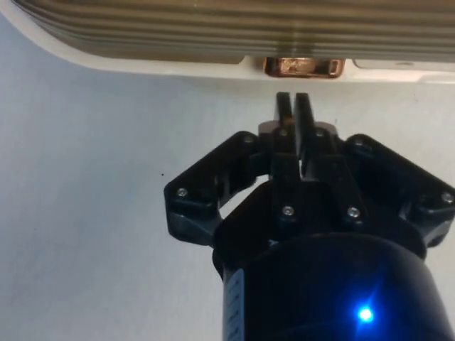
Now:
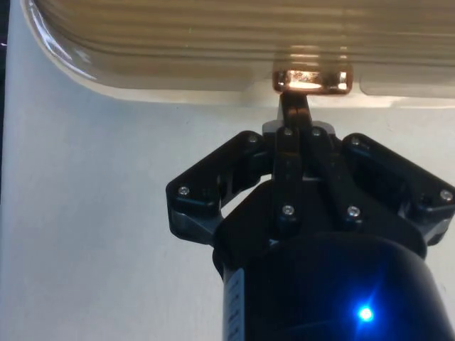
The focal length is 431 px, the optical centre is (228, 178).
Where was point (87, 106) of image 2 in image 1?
[63, 74]
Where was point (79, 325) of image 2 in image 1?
[64, 319]
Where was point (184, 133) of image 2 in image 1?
[177, 105]
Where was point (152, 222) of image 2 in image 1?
[142, 207]
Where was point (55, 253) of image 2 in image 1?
[34, 241]
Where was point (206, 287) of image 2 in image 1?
[204, 278]
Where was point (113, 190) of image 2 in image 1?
[96, 172]
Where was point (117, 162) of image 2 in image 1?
[100, 139]
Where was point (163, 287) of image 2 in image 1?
[155, 278]
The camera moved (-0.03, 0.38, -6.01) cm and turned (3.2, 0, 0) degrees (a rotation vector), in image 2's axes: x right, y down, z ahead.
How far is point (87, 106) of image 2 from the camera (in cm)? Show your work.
In image 1: (63, 74)
Lens distortion: small
With the camera's turn undone = (63, 74) rotated by (-3.2, 0, 0) degrees = (65, 99)
Parallax in x = 65 - 87 = -22 px
Pixels from centre = 65 - 228 = -163 px
Depth = (focal length × move right - pixels from centre × move ahead) / parallax = (431 × (-0.03) - (-163) × (-6.01)) / (-22) = (-12.93 - 979.63) / (-22) = -992.56 / (-22) = 45.1 cm
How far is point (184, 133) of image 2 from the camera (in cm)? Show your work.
In image 1: (177, 105)
Lens distortion: small
With the camera's turn undone = (177, 105) rotated by (-3.2, 0, 0) degrees = (177, 130)
Parallax in x = 177 - 184 = -7 px, too small to triangulate
Depth ≈ 46.0 cm
